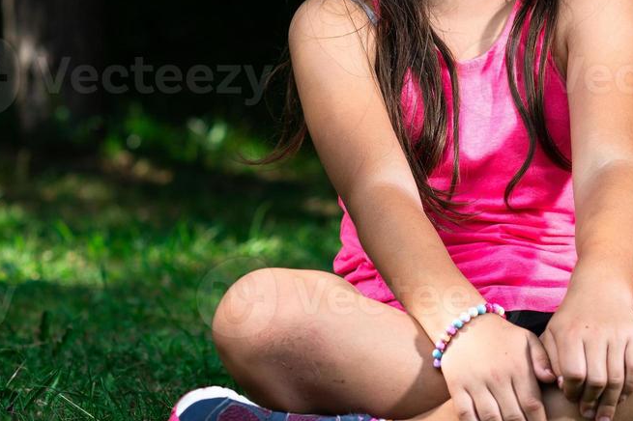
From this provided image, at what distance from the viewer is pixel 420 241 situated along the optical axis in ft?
8.39

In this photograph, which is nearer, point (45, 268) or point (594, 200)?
point (594, 200)

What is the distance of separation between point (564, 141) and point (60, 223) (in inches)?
105

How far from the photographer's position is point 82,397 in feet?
9.93

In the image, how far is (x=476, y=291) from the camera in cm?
258

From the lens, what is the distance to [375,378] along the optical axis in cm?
254

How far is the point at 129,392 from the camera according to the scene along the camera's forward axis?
3.11 m

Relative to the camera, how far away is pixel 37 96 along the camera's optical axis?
6.88 meters

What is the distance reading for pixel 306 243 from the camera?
5.08 m

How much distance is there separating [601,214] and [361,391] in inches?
20.3

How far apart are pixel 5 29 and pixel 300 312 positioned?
4.81 meters

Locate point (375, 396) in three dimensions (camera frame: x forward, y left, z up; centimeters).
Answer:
(256, -10, -32)

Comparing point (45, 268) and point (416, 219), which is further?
point (45, 268)

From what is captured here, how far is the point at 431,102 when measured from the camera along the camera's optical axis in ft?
9.38

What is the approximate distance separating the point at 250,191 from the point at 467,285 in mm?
4270

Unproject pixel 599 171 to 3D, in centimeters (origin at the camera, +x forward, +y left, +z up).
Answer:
(269, -51, 7)

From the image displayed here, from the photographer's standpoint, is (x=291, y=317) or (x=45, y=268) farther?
(x=45, y=268)

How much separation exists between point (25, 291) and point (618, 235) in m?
2.18

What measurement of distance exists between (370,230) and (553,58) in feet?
1.89

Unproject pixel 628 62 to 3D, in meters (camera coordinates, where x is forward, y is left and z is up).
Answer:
(2.83, -0.60, 0.28)

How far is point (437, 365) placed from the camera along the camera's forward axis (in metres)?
2.48
